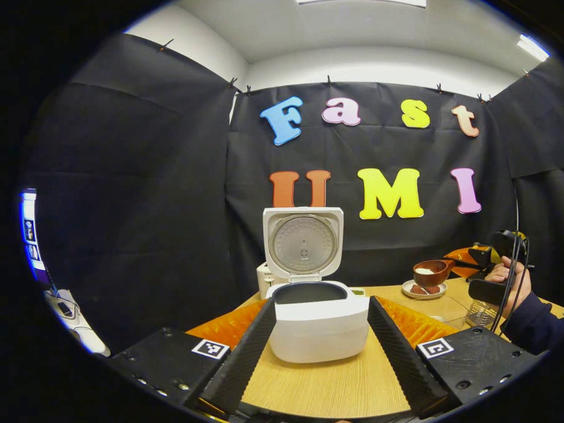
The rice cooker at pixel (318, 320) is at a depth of 11 inches.
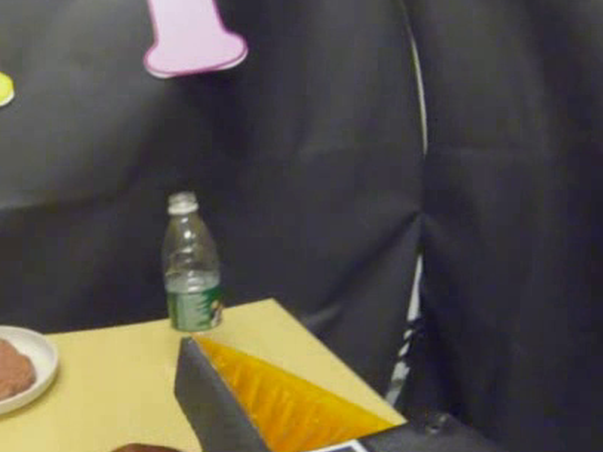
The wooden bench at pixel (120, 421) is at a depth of 16 inches.
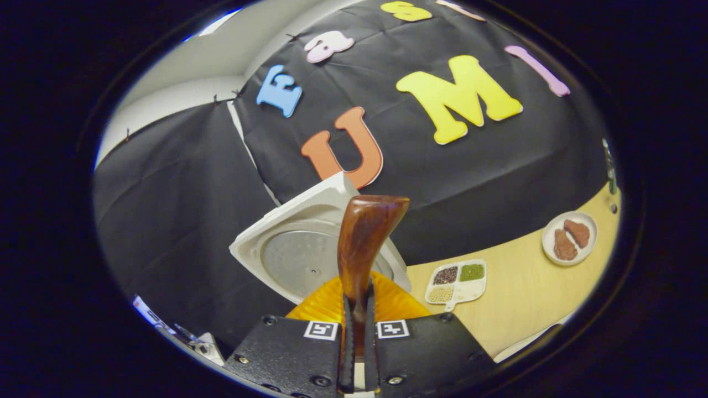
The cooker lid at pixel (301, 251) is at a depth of 8 inches.
